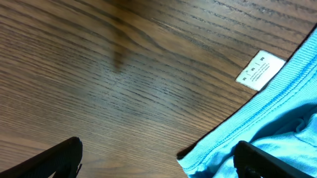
* **Image-frame vertical shift to point the fingers at the white label near <260, 69>:** up
* **gripper advance to level with the white label near <260, 69>:** 3.8 cm
* **the white label near <260, 69> left/right from fingers:** right: 7.3 cm
